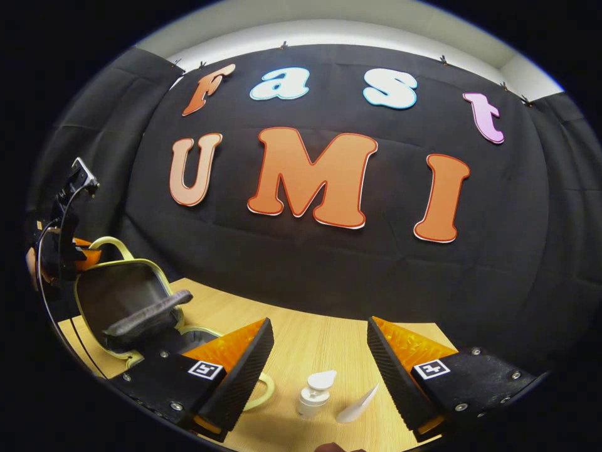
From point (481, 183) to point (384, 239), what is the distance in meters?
0.406

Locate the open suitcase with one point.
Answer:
(125,298)

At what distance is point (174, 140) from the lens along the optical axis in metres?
0.700

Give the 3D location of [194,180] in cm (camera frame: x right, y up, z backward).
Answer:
(-40.1, 19.3, -66.4)

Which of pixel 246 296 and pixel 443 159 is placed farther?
pixel 246 296

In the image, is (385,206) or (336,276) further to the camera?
(336,276)

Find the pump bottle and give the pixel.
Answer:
(313, 393)

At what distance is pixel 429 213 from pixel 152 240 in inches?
43.66

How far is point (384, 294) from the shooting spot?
0.575m

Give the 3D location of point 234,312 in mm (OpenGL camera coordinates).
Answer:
(-232, -327, -596)

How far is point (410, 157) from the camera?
1.604ft

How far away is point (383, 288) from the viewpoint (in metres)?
0.570

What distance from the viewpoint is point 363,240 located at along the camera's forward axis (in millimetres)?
552

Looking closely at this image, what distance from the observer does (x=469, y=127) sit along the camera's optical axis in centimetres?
41.4

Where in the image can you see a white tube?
[353, 411]

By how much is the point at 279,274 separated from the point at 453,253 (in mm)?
571

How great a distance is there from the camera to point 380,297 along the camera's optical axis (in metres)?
0.581

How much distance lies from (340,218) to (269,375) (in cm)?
50.4

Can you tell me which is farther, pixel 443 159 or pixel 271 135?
pixel 271 135

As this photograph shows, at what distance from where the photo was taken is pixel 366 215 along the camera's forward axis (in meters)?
0.538
